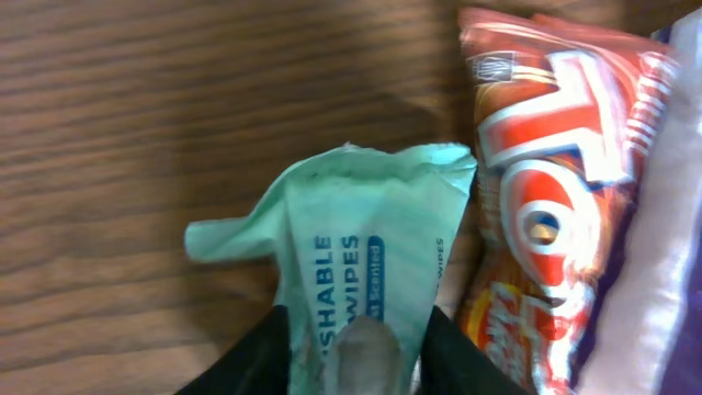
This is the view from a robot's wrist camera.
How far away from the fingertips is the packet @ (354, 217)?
around 0.033 m
